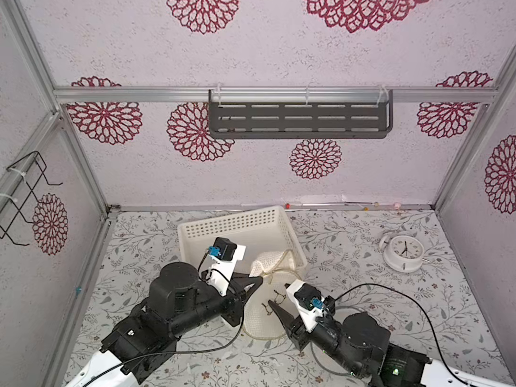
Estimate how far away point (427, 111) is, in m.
1.022
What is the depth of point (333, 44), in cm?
87.8
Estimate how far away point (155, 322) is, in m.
0.536
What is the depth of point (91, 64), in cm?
90.2
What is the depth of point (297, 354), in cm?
90.2
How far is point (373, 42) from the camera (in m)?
0.874
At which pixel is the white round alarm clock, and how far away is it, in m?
(403, 253), 1.059 m
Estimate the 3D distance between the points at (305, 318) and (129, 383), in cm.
28.6
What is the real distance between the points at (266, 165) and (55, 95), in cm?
62.4
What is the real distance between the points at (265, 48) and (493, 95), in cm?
62.3
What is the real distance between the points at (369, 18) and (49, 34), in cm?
76.1
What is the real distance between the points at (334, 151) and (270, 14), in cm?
45.2
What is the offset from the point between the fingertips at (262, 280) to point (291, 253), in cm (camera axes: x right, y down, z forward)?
6.2, -4.9, 5.1
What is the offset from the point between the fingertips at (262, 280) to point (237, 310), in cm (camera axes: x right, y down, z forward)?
-4.2, 4.0, -9.1
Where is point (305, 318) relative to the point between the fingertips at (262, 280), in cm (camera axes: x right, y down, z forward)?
7.2, 5.5, -8.6
